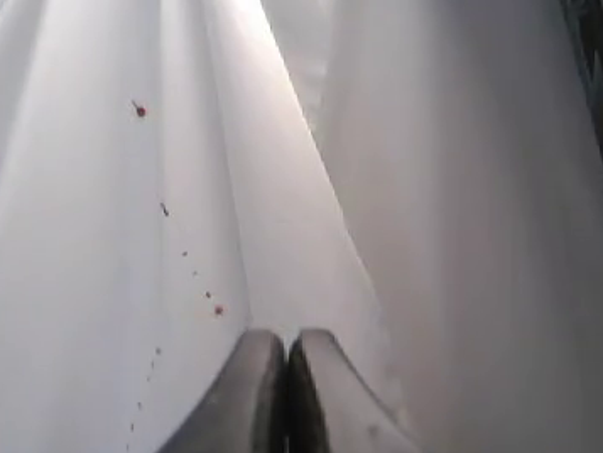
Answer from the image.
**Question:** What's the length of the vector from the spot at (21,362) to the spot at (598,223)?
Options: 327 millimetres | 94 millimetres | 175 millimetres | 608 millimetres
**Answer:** 608 millimetres

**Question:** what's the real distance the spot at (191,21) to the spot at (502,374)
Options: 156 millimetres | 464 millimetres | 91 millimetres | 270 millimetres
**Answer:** 464 millimetres

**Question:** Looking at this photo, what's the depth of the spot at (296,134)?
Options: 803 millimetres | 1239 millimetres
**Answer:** 803 millimetres

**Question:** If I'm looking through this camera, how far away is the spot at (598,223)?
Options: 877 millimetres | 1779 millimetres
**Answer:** 877 millimetres

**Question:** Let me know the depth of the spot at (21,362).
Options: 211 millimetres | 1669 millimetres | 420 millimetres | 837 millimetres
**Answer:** 837 millimetres

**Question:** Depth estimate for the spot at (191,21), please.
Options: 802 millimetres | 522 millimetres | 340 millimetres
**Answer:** 802 millimetres

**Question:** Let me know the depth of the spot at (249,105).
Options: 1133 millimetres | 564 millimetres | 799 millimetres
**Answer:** 799 millimetres

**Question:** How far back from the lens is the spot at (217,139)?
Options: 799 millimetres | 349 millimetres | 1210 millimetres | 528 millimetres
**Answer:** 799 millimetres

